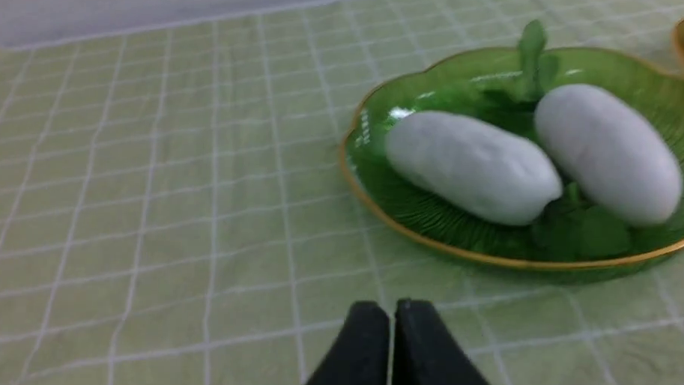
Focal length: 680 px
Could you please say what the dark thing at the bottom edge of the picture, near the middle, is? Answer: The gripper's jaws
What's the depth of the point seen at (470, 167) in this frame in inches? Answer: 15.4
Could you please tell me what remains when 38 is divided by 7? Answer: 3
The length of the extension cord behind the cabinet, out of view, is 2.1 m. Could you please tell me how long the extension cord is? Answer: 2.1 m
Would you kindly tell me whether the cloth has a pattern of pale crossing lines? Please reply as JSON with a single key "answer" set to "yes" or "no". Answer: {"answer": "yes"}
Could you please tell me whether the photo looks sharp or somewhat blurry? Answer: Somewhat blurry
